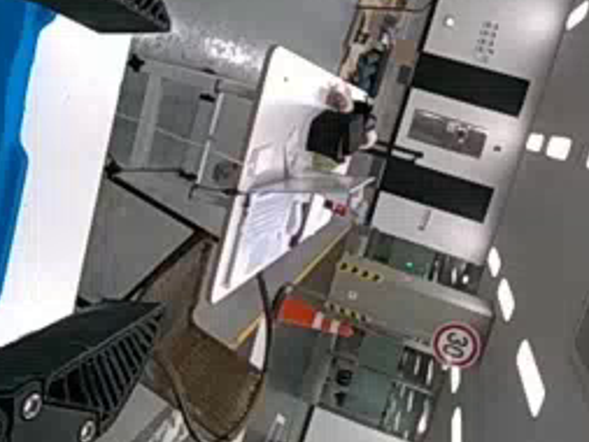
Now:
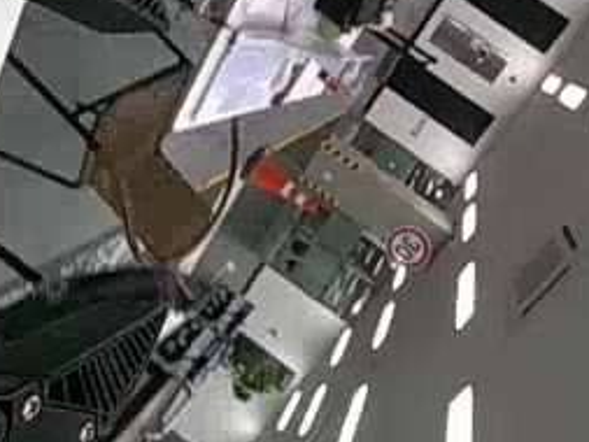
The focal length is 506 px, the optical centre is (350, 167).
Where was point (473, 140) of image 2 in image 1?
[481, 217]
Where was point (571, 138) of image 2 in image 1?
[572, 187]
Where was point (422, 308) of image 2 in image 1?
[490, 404]
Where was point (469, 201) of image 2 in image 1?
[497, 277]
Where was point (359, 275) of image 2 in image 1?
[414, 388]
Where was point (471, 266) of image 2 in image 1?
[525, 345]
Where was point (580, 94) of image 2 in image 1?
[565, 143]
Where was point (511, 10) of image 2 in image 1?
[473, 88]
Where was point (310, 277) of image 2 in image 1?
[364, 406]
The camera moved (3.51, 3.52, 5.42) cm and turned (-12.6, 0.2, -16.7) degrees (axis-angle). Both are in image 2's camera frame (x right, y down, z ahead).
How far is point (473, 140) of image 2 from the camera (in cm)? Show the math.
Same point in image 1: (481, 217)
Lens distortion: small
With the camera's turn undone = (481, 217) rotated by (12.6, -0.2, 16.7) degrees = (475, 142)
Shift in x = 475 − 473 = 2 px, too small to triangulate
Estimated depth ≈ 907.2 cm
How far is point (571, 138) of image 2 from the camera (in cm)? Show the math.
Same point in image 1: (572, 187)
Lens distortion: small
With the camera's turn undone = (572, 187) rotated by (12.6, -0.2, 16.7) degrees = (571, 140)
Shift in y = 140 − 138 = 2 px, too small to triangulate
Estimated depth ≈ 570.7 cm
